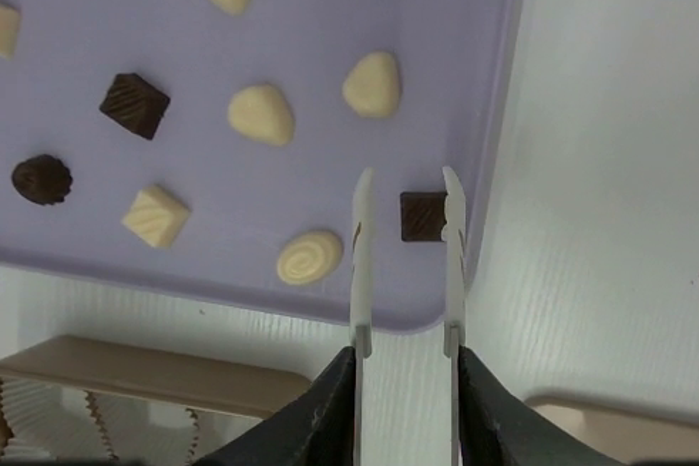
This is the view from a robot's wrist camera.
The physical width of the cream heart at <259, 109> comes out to 3.4 cm.
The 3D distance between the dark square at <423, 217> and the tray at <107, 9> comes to 20.5 cm.
